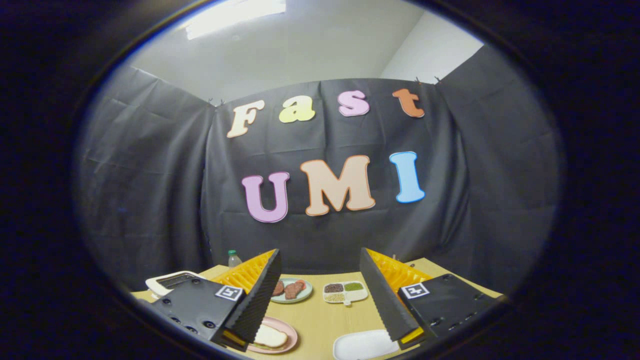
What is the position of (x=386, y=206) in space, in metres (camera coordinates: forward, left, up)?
(0.808, -0.325, -0.121)

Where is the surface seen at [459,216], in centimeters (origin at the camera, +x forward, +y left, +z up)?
(67.2, -75.7, -19.1)

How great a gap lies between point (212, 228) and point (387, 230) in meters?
1.022

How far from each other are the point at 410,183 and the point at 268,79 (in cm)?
248.1

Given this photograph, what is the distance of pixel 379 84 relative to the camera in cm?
90.6

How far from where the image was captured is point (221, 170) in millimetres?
905

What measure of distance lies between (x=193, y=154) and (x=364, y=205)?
113.4 cm

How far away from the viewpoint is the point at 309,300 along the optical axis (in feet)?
1.491

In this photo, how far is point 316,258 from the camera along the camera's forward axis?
31.86 inches

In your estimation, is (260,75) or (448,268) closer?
(448,268)

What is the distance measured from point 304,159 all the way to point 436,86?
3.917 feet

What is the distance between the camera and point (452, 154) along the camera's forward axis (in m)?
0.719

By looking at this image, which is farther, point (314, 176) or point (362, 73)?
point (362, 73)

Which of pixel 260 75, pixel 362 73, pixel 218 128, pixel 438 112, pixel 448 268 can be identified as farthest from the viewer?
pixel 362 73

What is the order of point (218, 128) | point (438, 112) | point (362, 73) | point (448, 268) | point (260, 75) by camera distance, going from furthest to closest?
point (362, 73) > point (260, 75) > point (218, 128) > point (438, 112) > point (448, 268)

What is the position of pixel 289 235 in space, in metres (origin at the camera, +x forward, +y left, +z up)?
(0.841, 0.186, -0.303)

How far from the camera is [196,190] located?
2.659ft

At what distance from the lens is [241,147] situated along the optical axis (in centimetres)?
94.0

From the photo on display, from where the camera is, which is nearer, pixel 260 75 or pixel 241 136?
pixel 241 136

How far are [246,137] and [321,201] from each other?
680mm

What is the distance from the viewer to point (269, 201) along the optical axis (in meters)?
0.877

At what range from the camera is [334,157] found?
86.9cm

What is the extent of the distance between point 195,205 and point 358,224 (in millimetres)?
978
